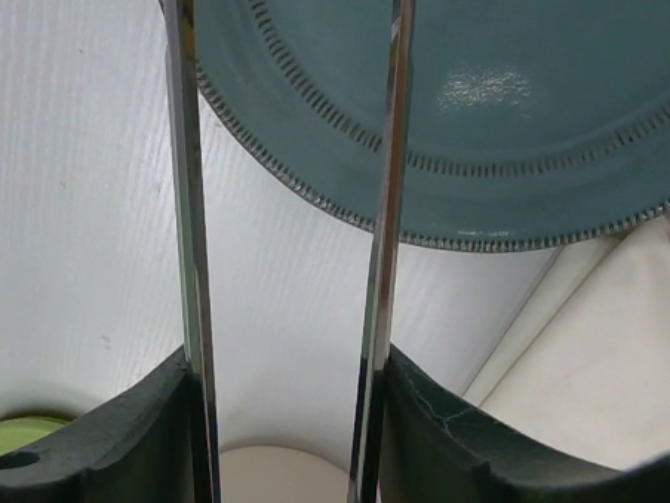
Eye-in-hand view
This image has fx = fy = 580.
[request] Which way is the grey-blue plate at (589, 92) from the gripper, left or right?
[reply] The answer is right.
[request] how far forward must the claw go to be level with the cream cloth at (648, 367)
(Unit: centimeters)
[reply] Approx. 3.6 cm.
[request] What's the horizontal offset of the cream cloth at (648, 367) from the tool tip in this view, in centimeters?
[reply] I'd say 14.3 cm right.
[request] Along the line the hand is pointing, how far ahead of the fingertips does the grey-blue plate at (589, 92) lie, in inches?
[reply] It's 3.4 in.
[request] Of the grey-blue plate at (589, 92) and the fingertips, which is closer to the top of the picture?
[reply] The grey-blue plate at (589, 92) is nearer the top of the picture than the fingertips.
